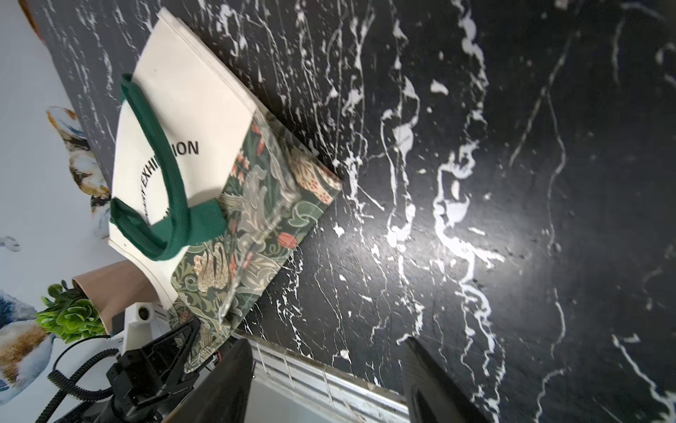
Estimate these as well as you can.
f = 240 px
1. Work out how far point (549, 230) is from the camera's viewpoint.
14.6 cm
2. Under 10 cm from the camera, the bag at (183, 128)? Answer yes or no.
no
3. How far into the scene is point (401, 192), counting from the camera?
18.7 cm
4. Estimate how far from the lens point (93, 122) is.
46.9 cm
